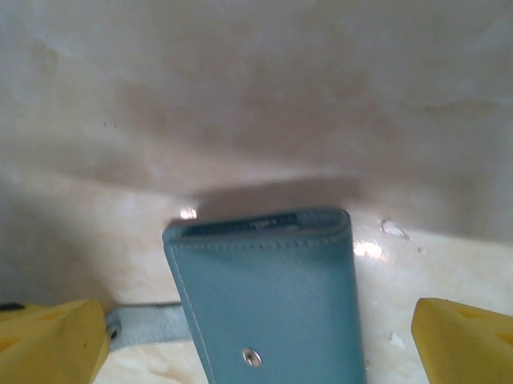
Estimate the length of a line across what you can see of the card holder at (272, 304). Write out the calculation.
Actual size ≈ 6.9 cm
Edge pixels: (184, 310), (357, 294)
Size in the image = √((357 − 184)² + (310 − 294)²) = 174 px
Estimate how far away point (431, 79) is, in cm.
10.0
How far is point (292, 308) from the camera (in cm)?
11.1
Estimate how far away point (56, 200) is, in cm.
14.2
